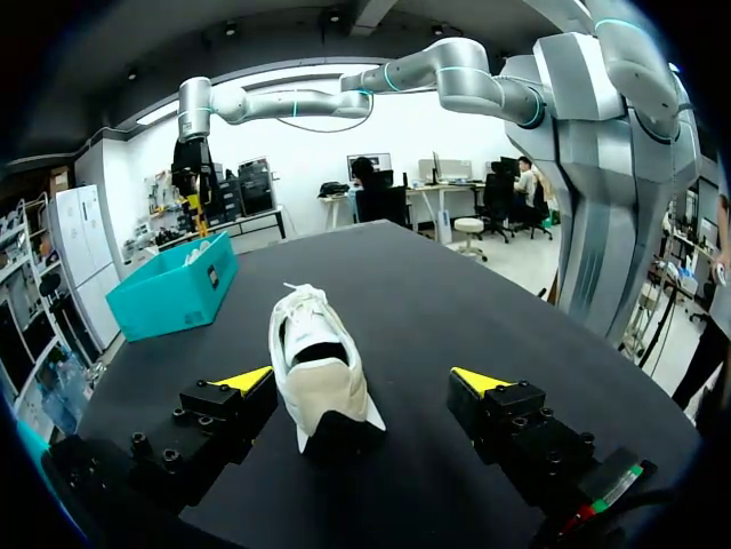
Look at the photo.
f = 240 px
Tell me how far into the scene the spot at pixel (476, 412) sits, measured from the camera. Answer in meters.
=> 0.075
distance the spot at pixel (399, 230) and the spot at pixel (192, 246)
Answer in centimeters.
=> 78.4
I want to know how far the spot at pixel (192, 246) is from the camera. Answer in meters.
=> 0.682
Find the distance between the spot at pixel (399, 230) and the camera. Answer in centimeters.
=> 93.8
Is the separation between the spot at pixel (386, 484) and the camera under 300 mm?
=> Yes
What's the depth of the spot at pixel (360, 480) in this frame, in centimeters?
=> 17.1
